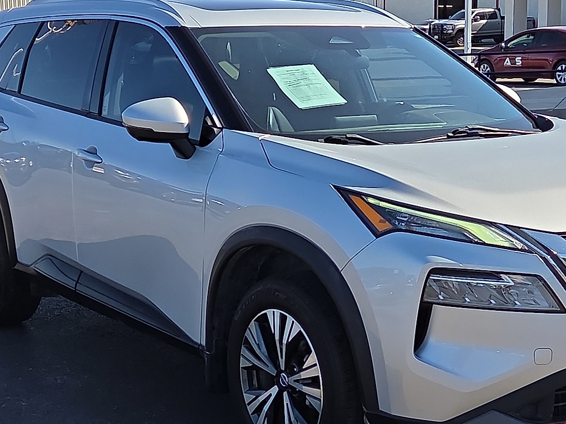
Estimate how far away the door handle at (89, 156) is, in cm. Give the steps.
Edges: (76, 155), (99, 155)
Physical span ≈ 9.6 cm
Apparent span = 99 - 76 = 23 px
Focal length ≈ 1230 px
Distance from the camera = focal length · physical span / apparent span = 1230 · 9.6 / 23 = 513.4 cm
